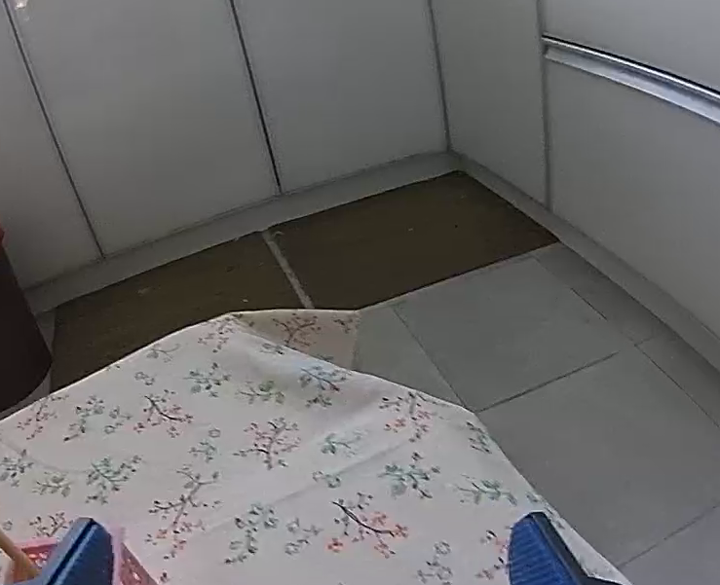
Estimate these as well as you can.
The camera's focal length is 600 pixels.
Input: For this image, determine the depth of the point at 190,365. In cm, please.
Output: Approx. 54.3 cm.
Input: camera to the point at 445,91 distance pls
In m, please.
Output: Approx. 1.281 m.
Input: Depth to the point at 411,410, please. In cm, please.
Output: Approx. 47.2 cm.
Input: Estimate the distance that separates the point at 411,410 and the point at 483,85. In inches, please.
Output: Approx. 33.0 in.
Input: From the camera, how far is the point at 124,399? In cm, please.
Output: Approx. 51.7 cm.
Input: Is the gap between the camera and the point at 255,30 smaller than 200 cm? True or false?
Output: True.
